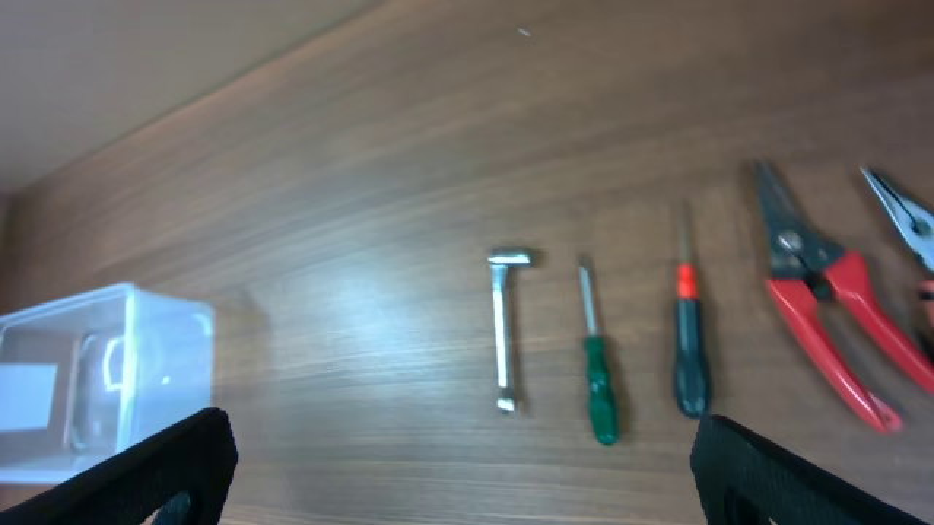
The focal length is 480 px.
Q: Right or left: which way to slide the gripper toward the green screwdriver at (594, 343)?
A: right
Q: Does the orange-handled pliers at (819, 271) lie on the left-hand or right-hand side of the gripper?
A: right
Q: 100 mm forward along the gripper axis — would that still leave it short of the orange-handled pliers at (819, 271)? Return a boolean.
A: true
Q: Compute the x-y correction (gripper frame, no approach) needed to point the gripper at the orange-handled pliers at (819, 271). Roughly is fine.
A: right: 215 mm, down: 53 mm
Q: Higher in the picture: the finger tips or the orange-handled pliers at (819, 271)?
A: the orange-handled pliers at (819, 271)
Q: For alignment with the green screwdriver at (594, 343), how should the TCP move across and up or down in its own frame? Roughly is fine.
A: right: 92 mm, down: 122 mm
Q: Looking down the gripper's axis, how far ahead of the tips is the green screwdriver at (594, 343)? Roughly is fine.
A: 210 mm
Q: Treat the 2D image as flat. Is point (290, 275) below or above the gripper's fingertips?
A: above
